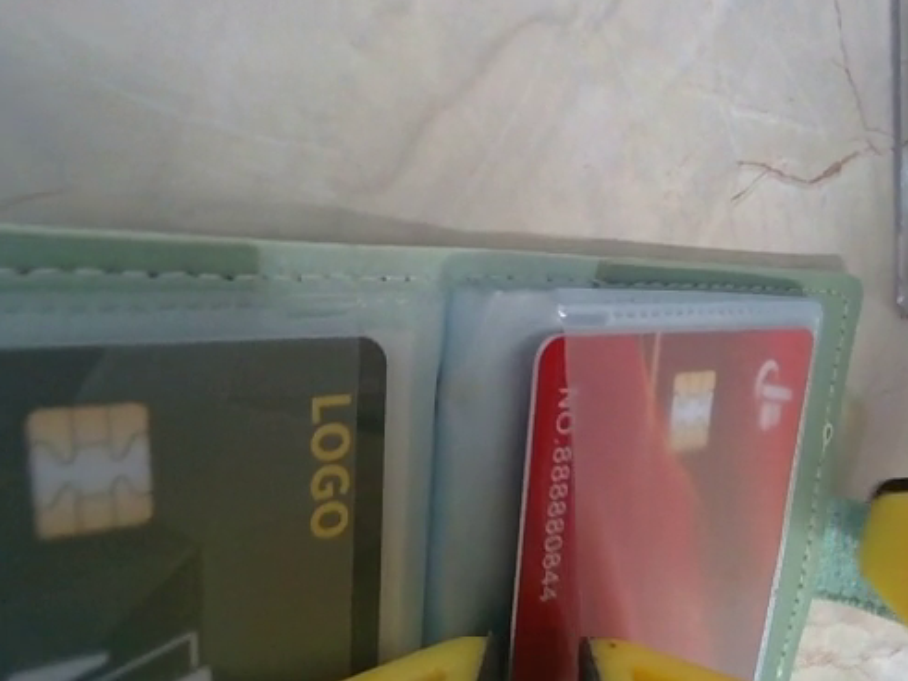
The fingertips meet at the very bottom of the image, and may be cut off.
(1) Is the red card at (662, 432) beyond where the jaws end up after a 0.04 m advance along their pointing direction? (Y/N)
Solution: N
(2) Across and up/down, how far is the red card at (662, 432) from where the TCP is pointing in meters?
Solution: 0.017 right, then 0.023 up
(3) What's the planar correction from the current tool axis to the dark card at (169, 502) in meters?
Solution: 0.036 left, then 0.033 up
